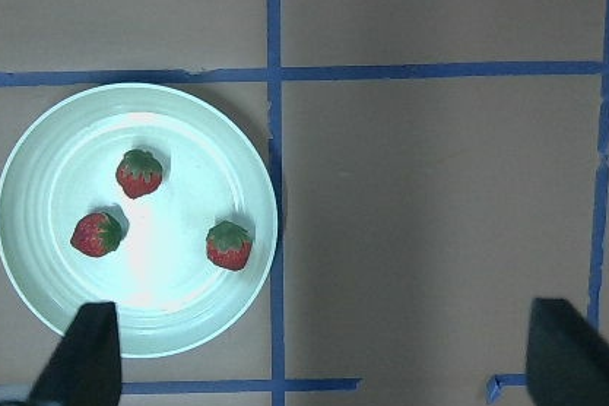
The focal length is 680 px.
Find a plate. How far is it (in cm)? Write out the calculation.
Location: (159, 311)
Endpoints: (3, 168), (269, 268)
Size in the image = √((269 - 3)² + (268 - 168)²) = 284 px
Actual size ≈ 20.0 cm
Distance from the camera = focal length × actual size / size in the image = 680 × 20.0 / 284 = 47.9 cm
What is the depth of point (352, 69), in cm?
48.7
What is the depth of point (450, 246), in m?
0.508
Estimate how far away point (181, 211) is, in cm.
49.8
